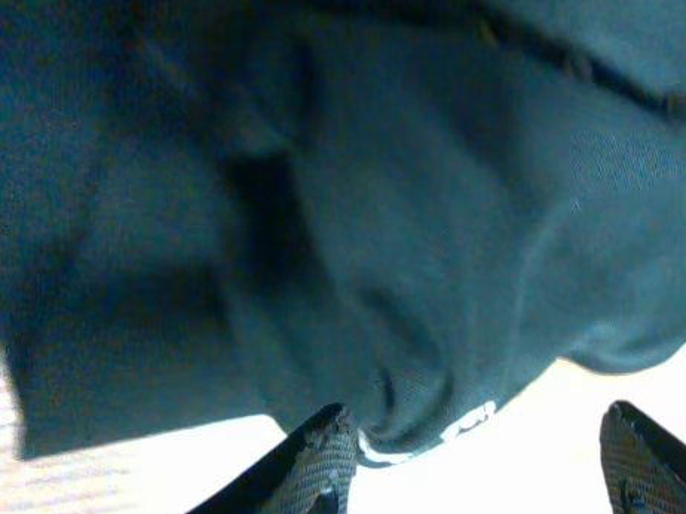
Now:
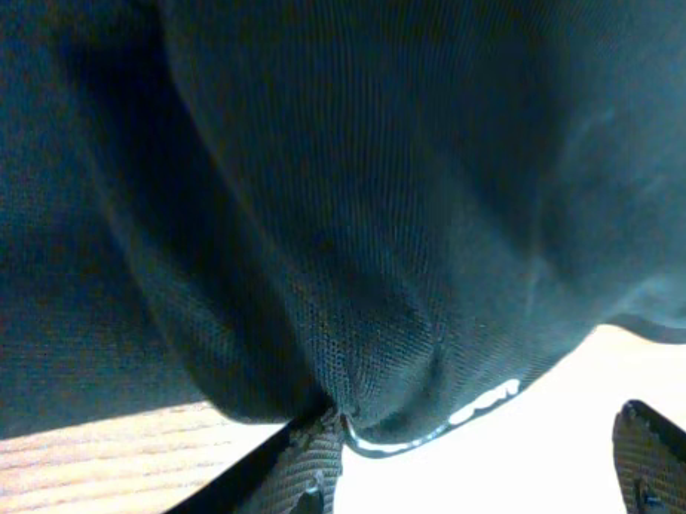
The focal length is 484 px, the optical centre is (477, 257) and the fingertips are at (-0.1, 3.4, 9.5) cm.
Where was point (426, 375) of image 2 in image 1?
[438, 395]
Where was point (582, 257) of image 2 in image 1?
[551, 307]
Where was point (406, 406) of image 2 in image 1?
[417, 421]
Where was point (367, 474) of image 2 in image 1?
[374, 482]
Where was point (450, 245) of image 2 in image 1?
[466, 299]
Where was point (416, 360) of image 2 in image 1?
[434, 383]
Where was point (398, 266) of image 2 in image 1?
[428, 313]
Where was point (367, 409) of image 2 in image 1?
[391, 423]
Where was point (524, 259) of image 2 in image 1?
[512, 309]
